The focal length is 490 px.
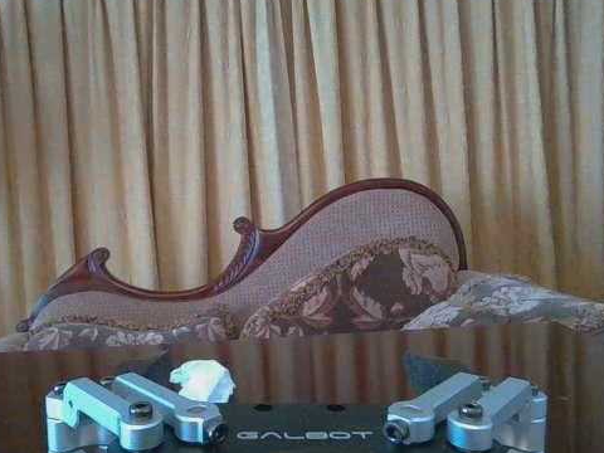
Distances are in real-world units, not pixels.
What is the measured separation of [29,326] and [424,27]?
85.21 inches

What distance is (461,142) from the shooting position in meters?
2.377

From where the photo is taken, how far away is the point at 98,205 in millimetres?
2347

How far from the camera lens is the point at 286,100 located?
92.70 inches

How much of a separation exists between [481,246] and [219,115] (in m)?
1.397

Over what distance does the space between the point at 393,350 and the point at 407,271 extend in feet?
3.296

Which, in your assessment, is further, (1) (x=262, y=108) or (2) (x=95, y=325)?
(1) (x=262, y=108)

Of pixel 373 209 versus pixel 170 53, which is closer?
pixel 373 209

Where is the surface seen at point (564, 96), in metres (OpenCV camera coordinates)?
(1.230, -0.611, 2.431)

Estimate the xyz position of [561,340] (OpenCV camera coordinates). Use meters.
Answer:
(0.298, 0.132, 0.582)

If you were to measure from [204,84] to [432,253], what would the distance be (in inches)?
54.32

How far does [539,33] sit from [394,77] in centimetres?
68.3

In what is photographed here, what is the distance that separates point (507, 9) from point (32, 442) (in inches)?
104.08

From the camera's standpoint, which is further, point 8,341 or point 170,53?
point 170,53

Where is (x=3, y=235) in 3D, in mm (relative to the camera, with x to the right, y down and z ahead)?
(-1477, 45, 2319)

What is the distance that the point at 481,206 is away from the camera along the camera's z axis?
241.1 cm

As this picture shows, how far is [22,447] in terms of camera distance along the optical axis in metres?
0.364

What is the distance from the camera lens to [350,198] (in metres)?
1.843

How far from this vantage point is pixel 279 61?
2.341 meters

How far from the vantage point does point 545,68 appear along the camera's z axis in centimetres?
240.2

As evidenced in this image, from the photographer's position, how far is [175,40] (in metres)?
2.343
